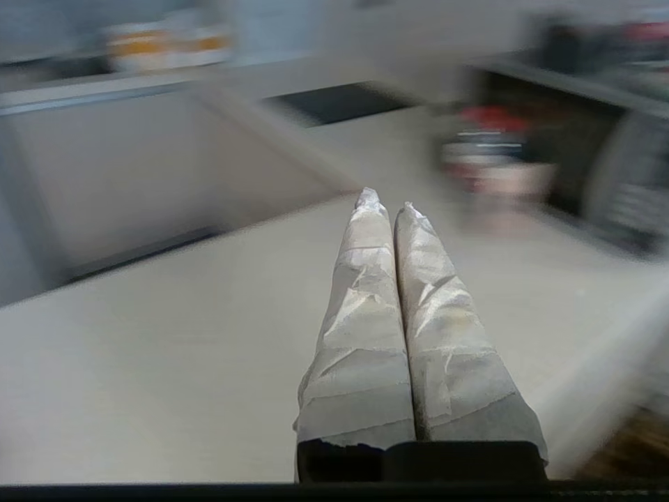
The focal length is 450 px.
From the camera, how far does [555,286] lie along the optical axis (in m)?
0.77

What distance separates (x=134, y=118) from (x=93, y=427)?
1.47 metres

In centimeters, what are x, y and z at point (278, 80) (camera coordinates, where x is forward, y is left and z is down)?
(156.1, 19.0, -58.6)

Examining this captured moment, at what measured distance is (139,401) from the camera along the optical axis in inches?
21.28

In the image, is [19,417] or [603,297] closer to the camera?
[19,417]

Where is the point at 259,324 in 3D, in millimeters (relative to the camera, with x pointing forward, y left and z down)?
(649, 105, 105)

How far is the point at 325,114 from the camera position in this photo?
1355 millimetres

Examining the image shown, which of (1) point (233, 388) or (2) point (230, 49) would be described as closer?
(1) point (233, 388)

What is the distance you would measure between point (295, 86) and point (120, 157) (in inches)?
29.14

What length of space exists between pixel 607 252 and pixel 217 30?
66.13 inches

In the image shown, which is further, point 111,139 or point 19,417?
point 111,139

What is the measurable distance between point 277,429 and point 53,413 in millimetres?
253

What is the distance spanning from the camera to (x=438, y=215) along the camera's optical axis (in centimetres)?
93.3

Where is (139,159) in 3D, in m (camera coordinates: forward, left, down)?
(1.791, 0.756, -0.357)

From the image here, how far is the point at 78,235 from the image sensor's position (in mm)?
1799

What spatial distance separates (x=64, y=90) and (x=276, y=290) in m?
1.34

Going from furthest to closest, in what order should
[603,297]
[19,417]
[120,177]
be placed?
1. [120,177]
2. [603,297]
3. [19,417]

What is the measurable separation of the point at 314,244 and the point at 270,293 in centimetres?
15.3

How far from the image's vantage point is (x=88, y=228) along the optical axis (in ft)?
5.97

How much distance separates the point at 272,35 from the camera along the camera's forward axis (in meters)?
1.96

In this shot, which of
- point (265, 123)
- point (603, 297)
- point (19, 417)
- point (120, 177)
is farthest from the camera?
point (120, 177)

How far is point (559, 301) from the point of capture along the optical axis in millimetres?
737

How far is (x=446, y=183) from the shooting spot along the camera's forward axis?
1.06m
